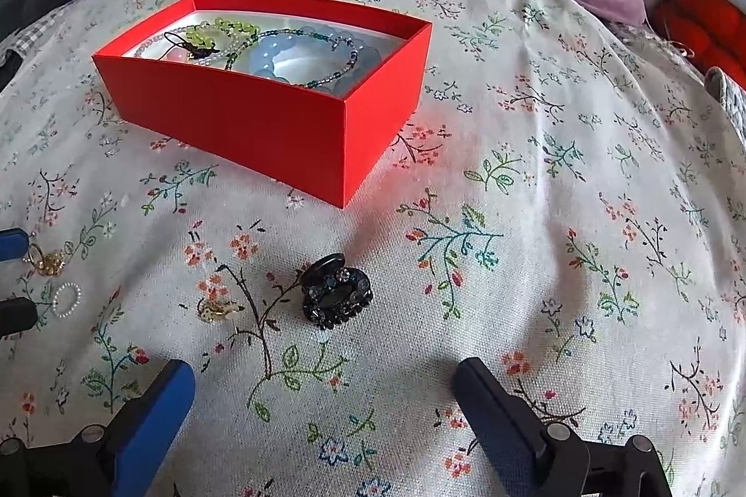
**Question:** What's the distance between the red box at (x=242, y=123) and the gold earring at (x=48, y=260)?
**Answer:** The 3D distance between the red box and the gold earring comes to 0.130 metres.

**Question:** Do you know how wide the black hair clip is?
**Answer:** To fit around the black hair clip, the fingers should spread 0.023 metres.

**Question:** How far is the gold earring from where the picture was taken?
**Answer:** Relative to the camera, the gold earring sits at a depth of 0.140 metres.

**Question:** Can you tell me whether the red box or the black hair clip is closer to the camera?
**Answer:** Of the red box and the black hair clip, nearest the camera position is the black hair clip.

